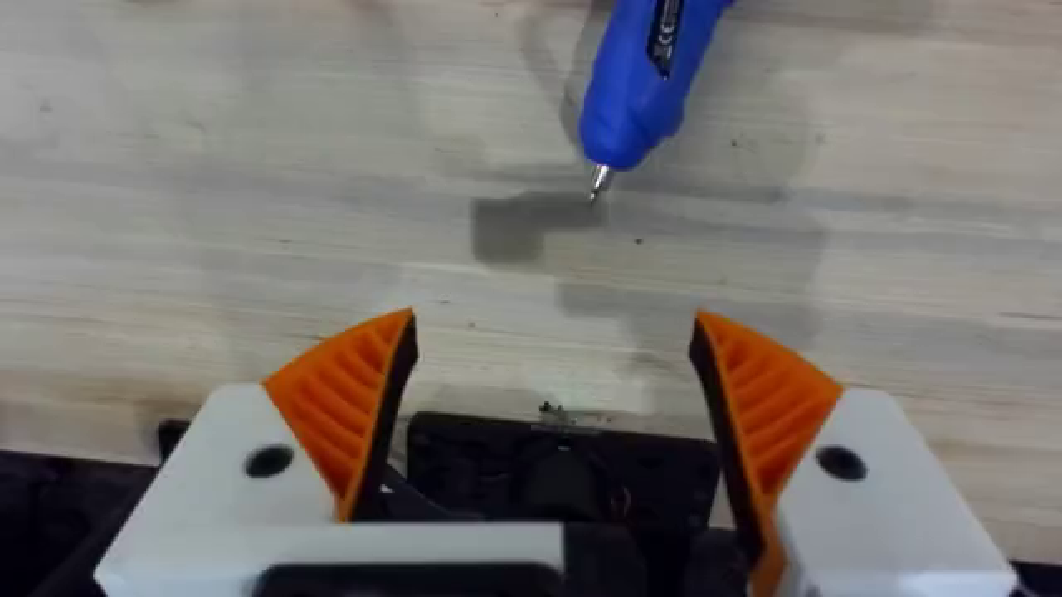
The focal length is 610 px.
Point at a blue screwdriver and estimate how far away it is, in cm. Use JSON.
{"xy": [657, 33], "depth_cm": 26.2}
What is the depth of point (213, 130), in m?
0.334
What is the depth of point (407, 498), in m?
0.376
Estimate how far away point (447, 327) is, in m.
0.373
